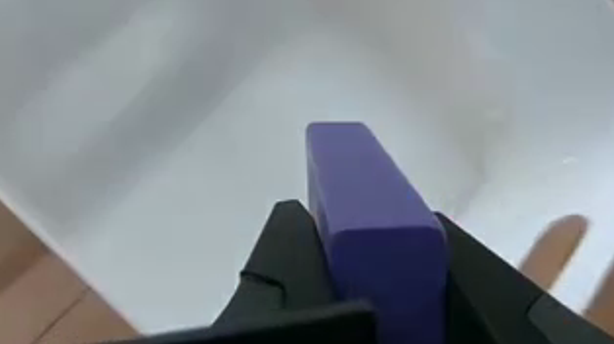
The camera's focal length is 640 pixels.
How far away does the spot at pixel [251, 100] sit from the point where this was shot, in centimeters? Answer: 20.9
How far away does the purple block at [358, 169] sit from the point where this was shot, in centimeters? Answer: 9.7
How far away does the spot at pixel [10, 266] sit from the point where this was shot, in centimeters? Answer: 18.4
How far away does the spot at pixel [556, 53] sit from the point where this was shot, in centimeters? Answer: 18.2
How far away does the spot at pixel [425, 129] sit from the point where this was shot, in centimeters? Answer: 22.7
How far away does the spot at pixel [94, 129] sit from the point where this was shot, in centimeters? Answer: 19.3
